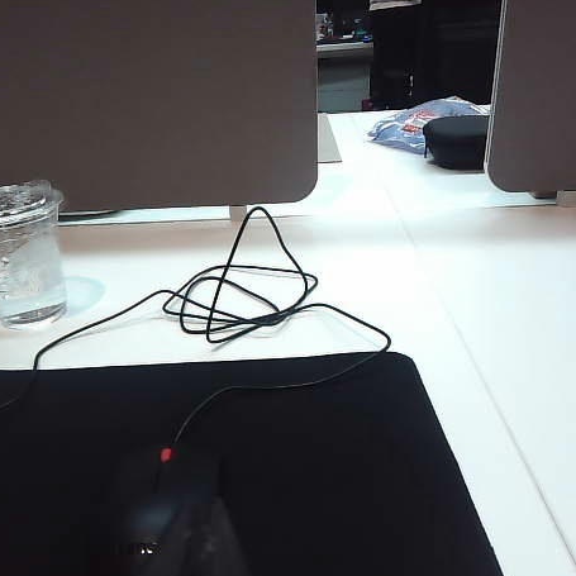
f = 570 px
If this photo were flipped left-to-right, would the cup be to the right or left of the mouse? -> Right.
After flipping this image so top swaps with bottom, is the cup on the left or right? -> Left.
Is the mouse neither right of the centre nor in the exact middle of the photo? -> Yes.
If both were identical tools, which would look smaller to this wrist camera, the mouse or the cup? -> The cup.
